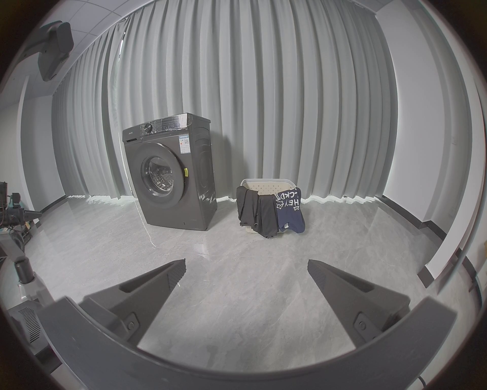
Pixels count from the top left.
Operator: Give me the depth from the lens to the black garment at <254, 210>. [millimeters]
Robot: Its depth is about 808 millimeters.
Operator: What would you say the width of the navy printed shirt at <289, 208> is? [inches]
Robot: About 6.0 inches, judging by the image.
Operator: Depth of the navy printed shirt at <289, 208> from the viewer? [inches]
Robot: 31.8 inches, roughly.
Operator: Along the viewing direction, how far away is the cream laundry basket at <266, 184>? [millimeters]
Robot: Estimated at 1047 millimeters.
